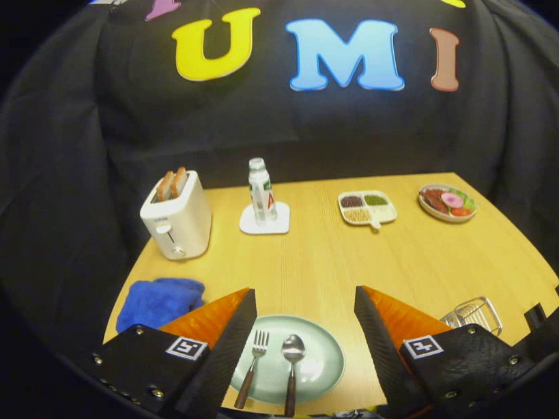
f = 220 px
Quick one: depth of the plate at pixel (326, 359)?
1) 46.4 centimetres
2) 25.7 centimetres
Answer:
2
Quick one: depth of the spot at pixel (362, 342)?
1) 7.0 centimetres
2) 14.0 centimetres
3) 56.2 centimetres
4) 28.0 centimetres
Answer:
4
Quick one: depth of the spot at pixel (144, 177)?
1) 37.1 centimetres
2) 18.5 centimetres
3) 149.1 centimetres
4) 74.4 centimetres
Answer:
4
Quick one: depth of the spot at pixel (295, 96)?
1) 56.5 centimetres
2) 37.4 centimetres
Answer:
1
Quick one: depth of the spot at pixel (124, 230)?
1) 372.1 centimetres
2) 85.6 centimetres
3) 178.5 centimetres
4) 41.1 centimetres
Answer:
2
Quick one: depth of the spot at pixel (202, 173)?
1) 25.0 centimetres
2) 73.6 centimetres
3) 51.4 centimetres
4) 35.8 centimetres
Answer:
2
